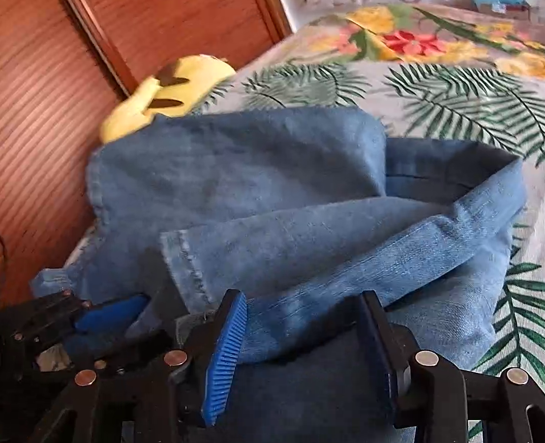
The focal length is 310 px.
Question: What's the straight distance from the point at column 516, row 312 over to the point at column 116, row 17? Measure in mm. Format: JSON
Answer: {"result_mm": 958}

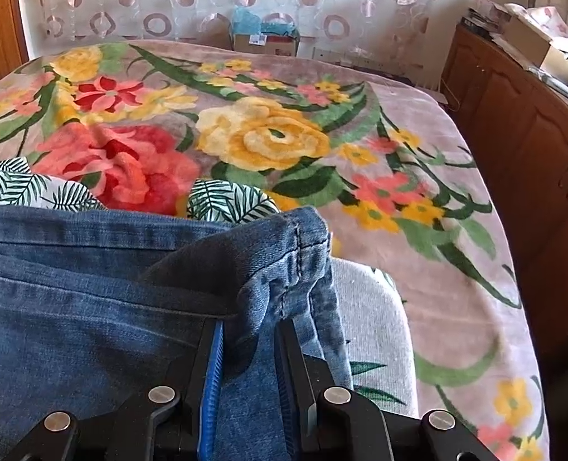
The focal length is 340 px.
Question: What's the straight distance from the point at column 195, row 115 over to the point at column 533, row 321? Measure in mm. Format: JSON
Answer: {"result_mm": 1182}

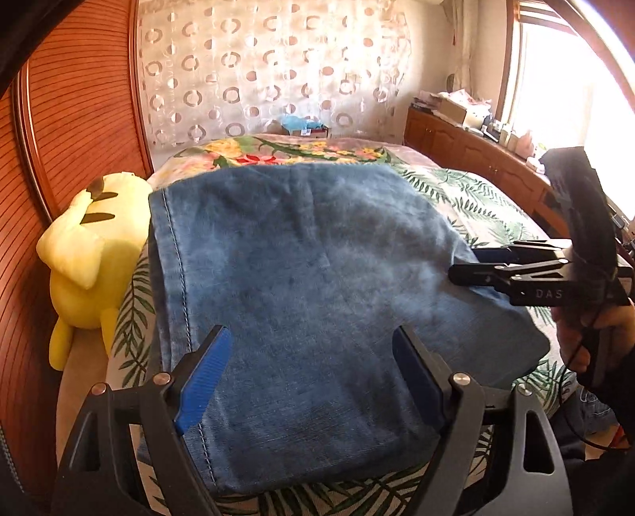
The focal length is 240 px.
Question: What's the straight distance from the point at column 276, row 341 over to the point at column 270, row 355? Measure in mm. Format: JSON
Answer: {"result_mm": 9}

